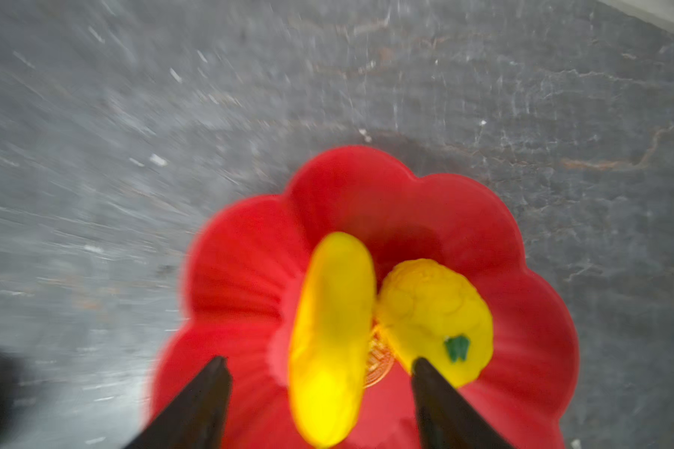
Are my finger tips less than 23 millimetres off from the long yellow oval fruit at column 332, row 330? Reply YES or NO.
Answer:
NO
